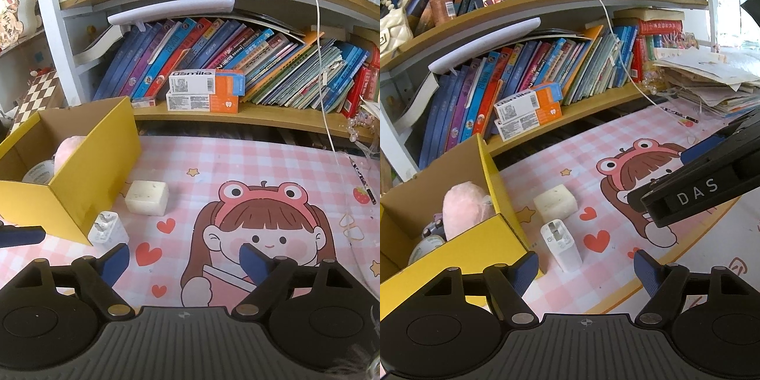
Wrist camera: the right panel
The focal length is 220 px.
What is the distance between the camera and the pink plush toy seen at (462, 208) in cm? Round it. About 23 centimetres
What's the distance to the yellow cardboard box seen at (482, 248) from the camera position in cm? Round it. About 18 centimetres
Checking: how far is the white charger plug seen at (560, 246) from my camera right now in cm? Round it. About 22 centimetres
